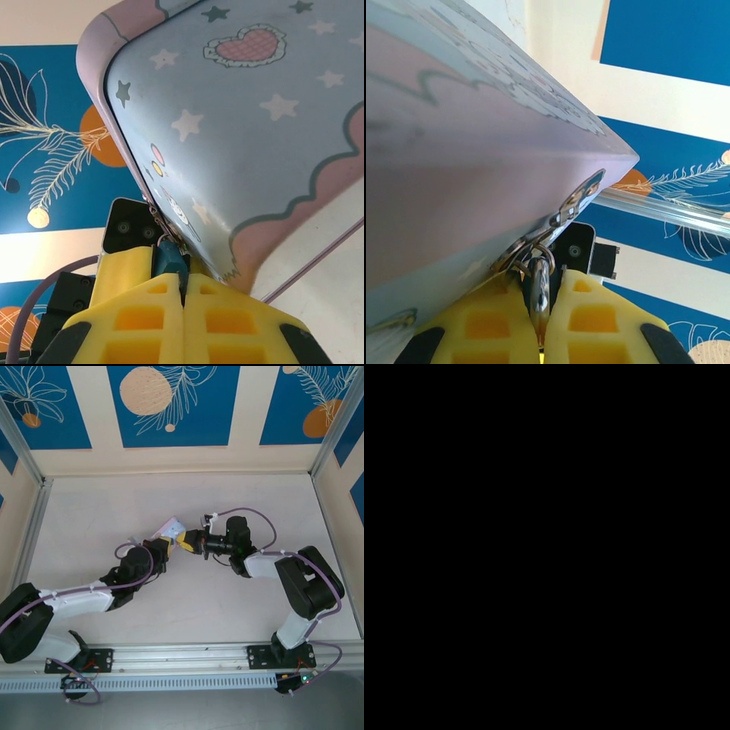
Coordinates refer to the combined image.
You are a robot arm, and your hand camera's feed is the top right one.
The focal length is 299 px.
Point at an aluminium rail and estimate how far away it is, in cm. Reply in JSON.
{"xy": [688, 216], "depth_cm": 80.0}
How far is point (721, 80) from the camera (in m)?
0.500
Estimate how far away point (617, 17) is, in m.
0.468
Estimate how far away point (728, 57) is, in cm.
46.8
